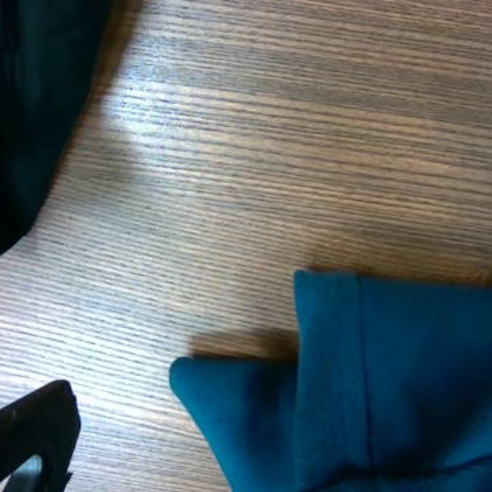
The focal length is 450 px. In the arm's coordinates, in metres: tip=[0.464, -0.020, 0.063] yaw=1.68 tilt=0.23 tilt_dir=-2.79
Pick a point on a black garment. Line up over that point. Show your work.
Black garment: at (12, 48)
Where the gripper would land: (300, 311)
Gap right in the picture: about -0.081 m
Gap up in the picture: about 0.080 m
Picture right, in the arm's axes = (cos(yaw), sin(yaw)) = (cos(1.68), sin(1.68)) = (-0.109, 0.994)
Picture up, in the arm's axes = (-sin(yaw), cos(yaw)) = (-0.994, -0.109)
Move = gap right * picture right + gap up * picture up = -0.081 * (-0.109, 0.994) + 0.080 * (-0.994, -0.109) = (-0.071, -0.089) m
New position = tip + move = (0.464, -0.020) + (-0.071, -0.089) = (0.393, -0.109) m
Distance to move = sqrt((-0.071)^2 + (-0.089)^2) = 0.114 m
Already lined up (within 0.02 m)? 0.114 >= 0.02, so no
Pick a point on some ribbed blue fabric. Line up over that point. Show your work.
Ribbed blue fabric: at (373, 417)
Where the gripper would land: (300, 311)
Gap right in the picture: about 0.024 m
Gap up in the picture: about -0.029 m
Picture right, in the arm's axes = (cos(yaw), sin(yaw)) = (cos(1.68), sin(1.68)) = (-0.109, 0.994)
Picture up, in the arm's axes = (-sin(yaw), cos(yaw)) = (-0.994, -0.109)
Move = gap right * picture right + gap up * picture up = 0.024 * (-0.109, 0.994) + (-0.029) * (-0.994, -0.109) = (0.026, 0.027) m
New position = tip + move = (0.464, -0.020) + (0.026, 0.027) = (0.490, 0.007) m
Distance to move = sqrt(0.026^2 + 0.027^2) = 0.037 m
Already lined up (within 0.02 m)? 0.037 >= 0.02, so no
